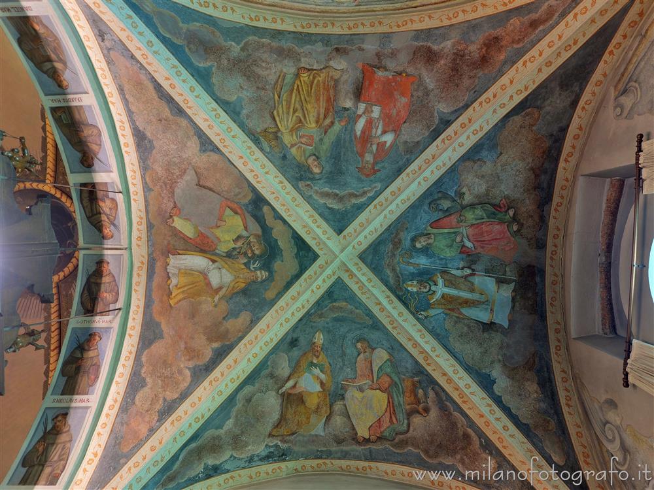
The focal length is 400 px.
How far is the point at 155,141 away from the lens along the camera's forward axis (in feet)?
19.3

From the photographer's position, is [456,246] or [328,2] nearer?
[328,2]

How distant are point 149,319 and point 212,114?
10.8ft

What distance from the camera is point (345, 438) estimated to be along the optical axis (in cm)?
645

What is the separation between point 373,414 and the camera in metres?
6.45

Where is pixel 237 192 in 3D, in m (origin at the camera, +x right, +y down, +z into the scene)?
(-1.40, -0.83, 6.26)

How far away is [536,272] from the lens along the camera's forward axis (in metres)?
6.20

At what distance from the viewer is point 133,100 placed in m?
5.55

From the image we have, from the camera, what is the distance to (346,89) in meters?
5.84

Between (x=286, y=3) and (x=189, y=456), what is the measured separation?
6676 mm

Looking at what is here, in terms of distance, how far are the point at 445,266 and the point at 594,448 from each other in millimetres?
3123

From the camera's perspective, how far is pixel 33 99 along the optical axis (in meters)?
5.06

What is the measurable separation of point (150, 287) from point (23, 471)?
9.13ft

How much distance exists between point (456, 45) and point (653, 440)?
5343mm

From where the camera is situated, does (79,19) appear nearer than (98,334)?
Yes

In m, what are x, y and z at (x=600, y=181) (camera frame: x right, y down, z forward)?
(3.78, -0.88, 5.49)

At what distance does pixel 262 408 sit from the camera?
6.41 meters

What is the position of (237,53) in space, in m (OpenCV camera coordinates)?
(-1.25, -2.69, 5.57)

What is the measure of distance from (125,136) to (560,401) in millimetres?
7419

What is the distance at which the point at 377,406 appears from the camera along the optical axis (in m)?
6.46
